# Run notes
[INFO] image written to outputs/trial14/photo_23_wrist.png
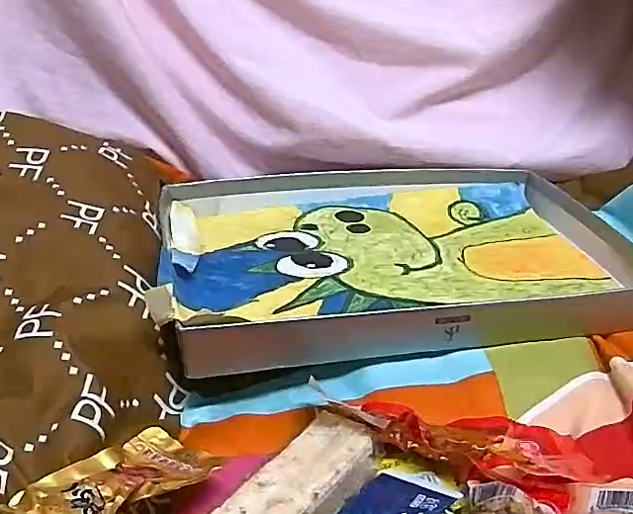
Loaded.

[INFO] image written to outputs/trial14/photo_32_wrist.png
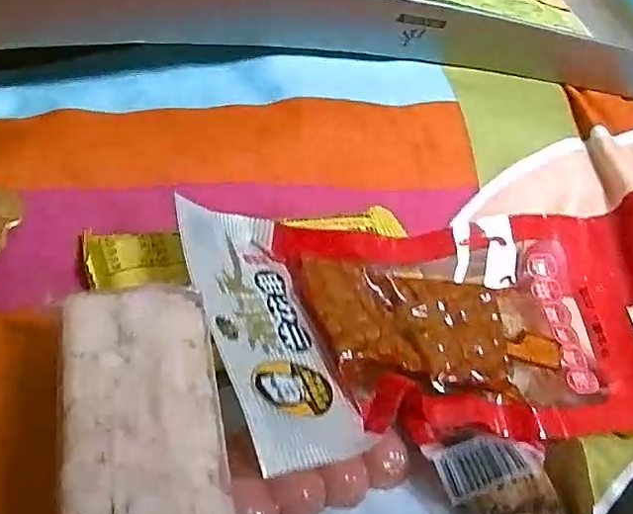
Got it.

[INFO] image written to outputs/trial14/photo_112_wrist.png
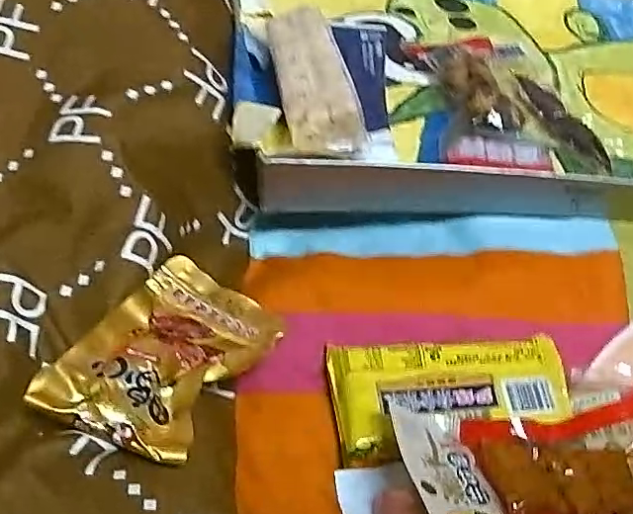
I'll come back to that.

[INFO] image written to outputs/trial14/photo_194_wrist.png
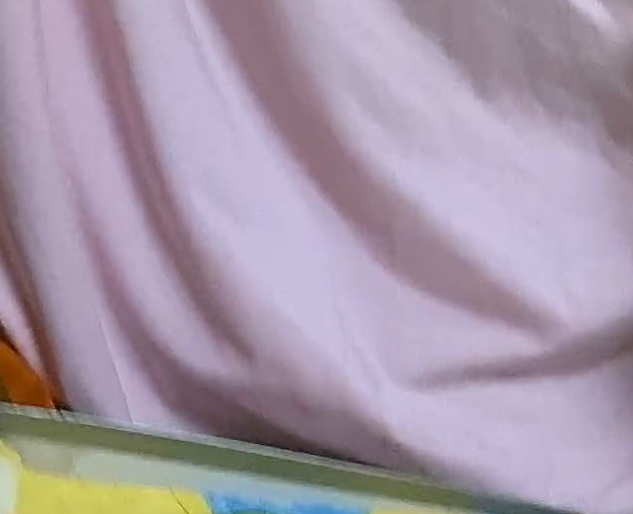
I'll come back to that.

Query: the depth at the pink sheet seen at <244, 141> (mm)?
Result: 409 millimeters
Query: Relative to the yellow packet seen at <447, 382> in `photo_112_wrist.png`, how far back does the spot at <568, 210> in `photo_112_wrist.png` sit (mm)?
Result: 69 millimeters
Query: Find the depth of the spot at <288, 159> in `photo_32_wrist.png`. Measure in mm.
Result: 265 millimeters
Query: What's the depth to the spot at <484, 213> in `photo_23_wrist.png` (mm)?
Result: 676 millimeters
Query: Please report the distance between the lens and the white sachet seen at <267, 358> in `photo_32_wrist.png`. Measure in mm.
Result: 189 millimeters
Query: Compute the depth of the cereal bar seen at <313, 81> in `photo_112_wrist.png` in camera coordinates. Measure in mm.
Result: 378 millimeters
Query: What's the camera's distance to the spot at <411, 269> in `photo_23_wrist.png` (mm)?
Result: 574 millimeters
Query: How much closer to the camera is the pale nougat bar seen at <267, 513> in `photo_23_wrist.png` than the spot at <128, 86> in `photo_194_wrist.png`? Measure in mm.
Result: 61 millimeters
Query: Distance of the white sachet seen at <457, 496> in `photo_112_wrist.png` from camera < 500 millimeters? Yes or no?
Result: Yes
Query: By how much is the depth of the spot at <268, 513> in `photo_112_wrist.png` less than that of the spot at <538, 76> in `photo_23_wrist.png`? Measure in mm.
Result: 497 millimeters
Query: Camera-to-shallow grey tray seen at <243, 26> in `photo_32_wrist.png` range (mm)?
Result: 267 millimeters
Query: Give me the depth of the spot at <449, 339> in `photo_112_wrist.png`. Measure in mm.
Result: 342 millimeters
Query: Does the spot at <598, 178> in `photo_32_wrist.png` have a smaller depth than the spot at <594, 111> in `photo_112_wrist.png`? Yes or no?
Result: Yes
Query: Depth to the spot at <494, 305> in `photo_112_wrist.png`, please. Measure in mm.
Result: 359 millimeters
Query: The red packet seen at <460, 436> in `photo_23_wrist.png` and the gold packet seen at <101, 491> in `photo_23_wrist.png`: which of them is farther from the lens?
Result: The red packet
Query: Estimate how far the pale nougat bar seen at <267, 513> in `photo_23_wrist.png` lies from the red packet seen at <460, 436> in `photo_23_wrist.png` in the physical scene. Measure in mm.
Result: 124 millimeters
